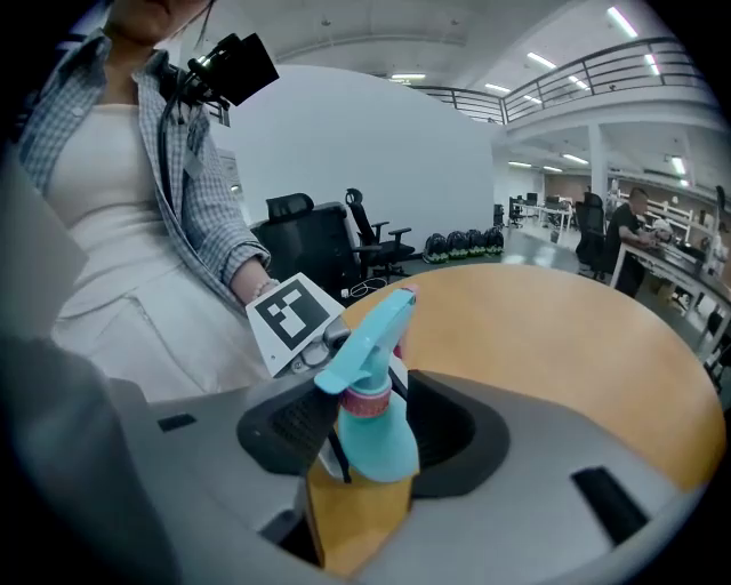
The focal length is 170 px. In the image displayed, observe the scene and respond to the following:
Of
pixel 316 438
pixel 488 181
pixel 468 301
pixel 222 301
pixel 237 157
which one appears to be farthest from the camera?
pixel 488 181

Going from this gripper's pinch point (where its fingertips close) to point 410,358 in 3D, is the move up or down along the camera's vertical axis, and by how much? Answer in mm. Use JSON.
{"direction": "down", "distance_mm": 69}

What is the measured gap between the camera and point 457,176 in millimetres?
2225

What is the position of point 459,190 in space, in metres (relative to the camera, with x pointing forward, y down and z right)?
(2.323, -1.536, 1.418)

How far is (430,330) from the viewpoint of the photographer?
1.104 ft

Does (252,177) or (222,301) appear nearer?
(222,301)

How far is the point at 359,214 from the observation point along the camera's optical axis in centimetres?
170.9

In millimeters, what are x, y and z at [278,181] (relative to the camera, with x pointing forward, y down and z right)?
(1897, -1401, -1197)

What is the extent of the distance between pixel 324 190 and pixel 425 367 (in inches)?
94.36

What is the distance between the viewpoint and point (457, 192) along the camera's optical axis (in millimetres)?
2336

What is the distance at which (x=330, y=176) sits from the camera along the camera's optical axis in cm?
199.8

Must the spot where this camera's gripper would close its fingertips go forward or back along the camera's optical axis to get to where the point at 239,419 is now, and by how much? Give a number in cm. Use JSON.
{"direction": "back", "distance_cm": 6.1}

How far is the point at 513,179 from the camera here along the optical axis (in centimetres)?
304.7

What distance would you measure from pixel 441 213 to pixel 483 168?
1.125 metres

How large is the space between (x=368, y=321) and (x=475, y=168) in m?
3.317

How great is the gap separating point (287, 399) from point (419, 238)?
109.51 inches

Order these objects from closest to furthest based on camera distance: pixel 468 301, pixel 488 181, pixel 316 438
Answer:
pixel 316 438
pixel 468 301
pixel 488 181

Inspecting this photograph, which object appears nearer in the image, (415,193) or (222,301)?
(222,301)

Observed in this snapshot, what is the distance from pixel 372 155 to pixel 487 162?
1932 mm

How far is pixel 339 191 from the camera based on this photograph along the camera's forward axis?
82.83 inches

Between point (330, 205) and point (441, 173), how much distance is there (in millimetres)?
1716

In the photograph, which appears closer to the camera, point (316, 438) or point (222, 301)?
point (316, 438)

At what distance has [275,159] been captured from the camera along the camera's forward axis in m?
1.765

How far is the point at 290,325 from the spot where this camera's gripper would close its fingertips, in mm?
79

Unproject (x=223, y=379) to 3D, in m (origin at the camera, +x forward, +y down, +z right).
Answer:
(0.171, 0.121, -0.192)

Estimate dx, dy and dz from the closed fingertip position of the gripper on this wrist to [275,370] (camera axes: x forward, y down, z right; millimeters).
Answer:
(20, 17, -72)

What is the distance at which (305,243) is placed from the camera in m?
1.549
